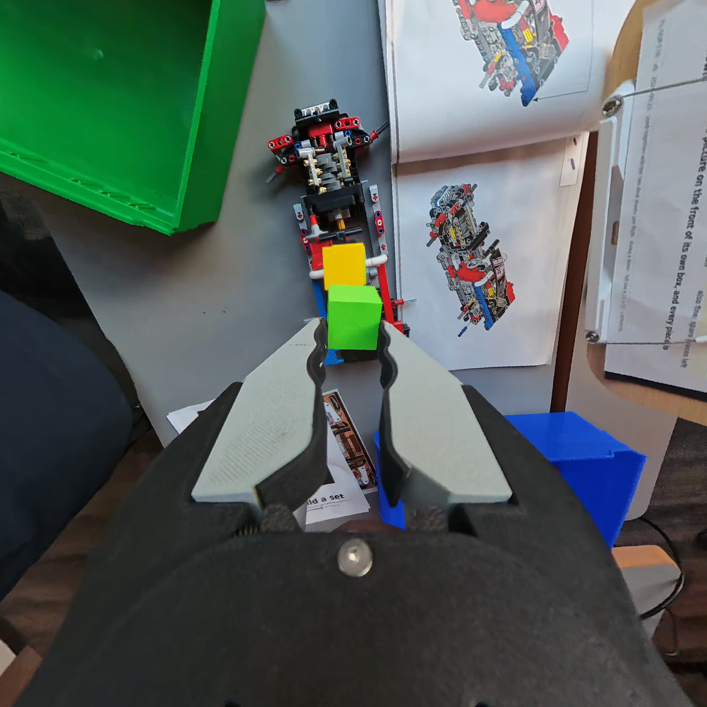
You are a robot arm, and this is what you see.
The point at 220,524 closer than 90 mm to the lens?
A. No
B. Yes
B.

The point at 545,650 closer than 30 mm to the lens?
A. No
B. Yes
A.

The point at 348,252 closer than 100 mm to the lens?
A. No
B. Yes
A.

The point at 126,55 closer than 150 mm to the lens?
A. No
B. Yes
A.

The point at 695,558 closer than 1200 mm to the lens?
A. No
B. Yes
A.

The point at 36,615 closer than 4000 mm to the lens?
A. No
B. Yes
B.

